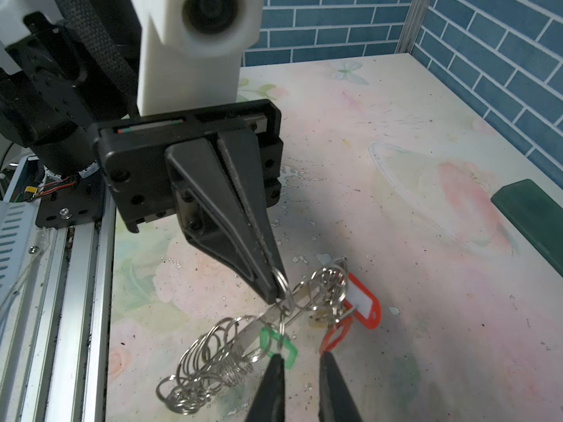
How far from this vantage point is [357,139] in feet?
1.584

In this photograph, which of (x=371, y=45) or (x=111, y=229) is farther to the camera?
(x=371, y=45)

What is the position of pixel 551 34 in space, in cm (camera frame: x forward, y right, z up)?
(43.8, 47.5, 29.2)

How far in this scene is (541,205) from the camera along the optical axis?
1.225 feet

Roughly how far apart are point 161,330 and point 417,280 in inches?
12.02

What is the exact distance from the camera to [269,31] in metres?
0.629

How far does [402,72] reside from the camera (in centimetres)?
64.0

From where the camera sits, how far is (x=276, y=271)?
0.366ft

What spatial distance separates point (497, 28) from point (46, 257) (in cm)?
84.8

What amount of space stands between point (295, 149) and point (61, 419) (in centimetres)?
40.9

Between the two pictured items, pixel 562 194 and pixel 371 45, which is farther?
pixel 371 45

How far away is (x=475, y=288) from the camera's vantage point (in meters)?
0.324

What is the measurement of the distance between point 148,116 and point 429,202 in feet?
1.323

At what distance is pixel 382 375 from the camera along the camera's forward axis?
265 millimetres

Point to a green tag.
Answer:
(278, 345)

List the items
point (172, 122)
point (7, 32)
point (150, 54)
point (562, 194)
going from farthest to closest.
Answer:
point (562, 194) → point (7, 32) → point (172, 122) → point (150, 54)

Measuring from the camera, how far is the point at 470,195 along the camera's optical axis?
1.363 ft

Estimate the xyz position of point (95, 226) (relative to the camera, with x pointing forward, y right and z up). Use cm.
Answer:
(35.7, -23.9, -1.9)
